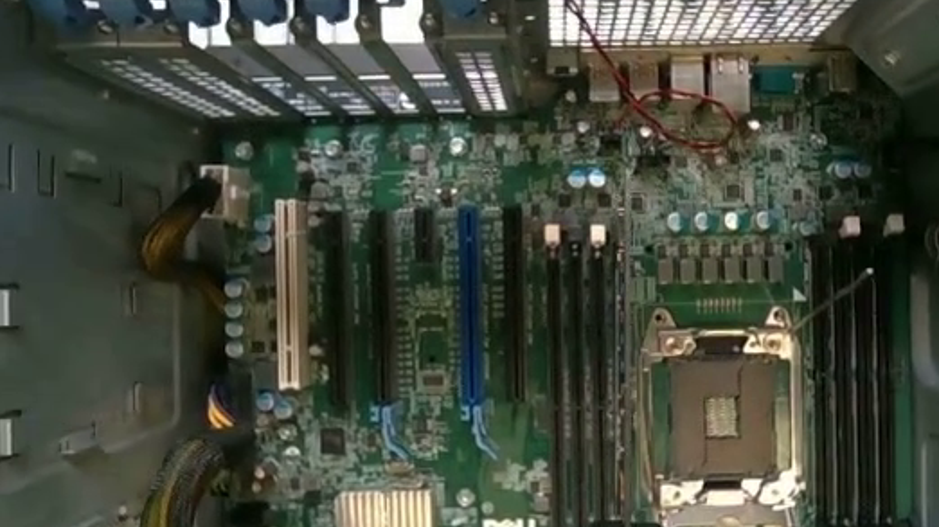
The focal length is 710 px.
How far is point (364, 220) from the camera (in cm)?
33.4
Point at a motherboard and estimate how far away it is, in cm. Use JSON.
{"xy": [509, 331], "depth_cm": 33.0}
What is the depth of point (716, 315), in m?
0.336
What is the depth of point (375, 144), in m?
0.335
